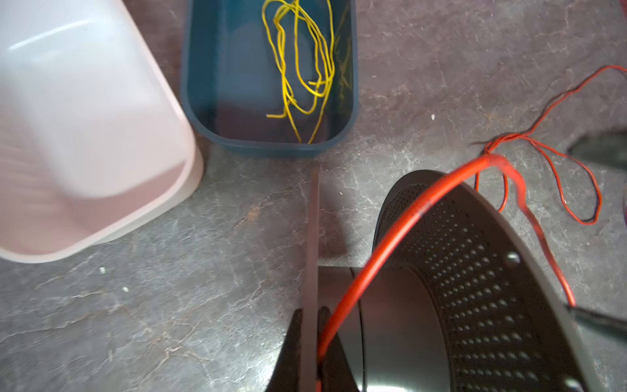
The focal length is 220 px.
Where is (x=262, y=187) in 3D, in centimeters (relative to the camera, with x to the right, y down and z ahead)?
(-5.7, -0.8, 25.9)

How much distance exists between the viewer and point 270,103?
269 millimetres

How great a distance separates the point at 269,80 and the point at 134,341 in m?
0.301

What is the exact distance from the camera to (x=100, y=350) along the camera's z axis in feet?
0.702

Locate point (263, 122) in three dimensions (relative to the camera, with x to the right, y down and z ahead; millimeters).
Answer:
(-57, -81, 265)

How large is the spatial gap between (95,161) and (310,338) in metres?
0.293

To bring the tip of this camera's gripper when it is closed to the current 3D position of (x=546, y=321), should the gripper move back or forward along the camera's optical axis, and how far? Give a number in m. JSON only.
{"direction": "back", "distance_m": 0.036}

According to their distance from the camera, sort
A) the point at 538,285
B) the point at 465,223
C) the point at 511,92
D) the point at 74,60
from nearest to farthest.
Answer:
1. the point at 538,285
2. the point at 465,223
3. the point at 74,60
4. the point at 511,92

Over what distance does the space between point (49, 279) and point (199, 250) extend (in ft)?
0.453

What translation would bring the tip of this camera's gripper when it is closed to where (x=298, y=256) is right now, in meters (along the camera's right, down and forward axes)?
(-0.014, 0.016, 0.162)

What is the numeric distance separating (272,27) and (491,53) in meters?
0.334

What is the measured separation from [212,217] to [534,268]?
253mm

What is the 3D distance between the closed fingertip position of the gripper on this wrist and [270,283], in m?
0.164

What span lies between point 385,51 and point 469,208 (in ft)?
0.979

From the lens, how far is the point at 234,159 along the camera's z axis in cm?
25.8

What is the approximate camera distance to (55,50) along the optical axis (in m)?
0.238

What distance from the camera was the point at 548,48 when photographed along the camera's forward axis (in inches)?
14.22

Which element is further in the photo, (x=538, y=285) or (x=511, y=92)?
(x=511, y=92)

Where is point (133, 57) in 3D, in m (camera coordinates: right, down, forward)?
(-0.200, -0.144, 0.247)

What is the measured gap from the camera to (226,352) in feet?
0.757

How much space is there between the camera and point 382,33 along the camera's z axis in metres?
0.315

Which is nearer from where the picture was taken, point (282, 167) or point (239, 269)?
point (239, 269)

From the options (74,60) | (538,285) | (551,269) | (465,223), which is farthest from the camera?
(551,269)

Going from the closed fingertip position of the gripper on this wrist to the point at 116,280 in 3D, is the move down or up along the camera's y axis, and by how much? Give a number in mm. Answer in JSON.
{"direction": "down", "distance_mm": 31}

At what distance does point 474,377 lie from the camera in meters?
0.084

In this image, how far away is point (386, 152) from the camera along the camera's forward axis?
0.954 ft
